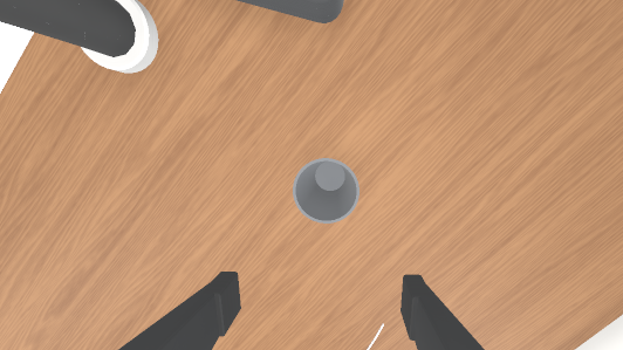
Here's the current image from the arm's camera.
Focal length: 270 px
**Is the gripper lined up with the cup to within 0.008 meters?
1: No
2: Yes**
1

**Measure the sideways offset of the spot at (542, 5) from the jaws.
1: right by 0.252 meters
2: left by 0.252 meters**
1

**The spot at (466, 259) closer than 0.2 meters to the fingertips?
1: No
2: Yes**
1

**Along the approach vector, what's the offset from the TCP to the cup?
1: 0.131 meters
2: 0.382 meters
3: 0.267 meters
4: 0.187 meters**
3

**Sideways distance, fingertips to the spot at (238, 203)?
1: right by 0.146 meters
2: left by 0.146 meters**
2

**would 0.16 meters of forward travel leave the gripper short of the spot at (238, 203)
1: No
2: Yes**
2

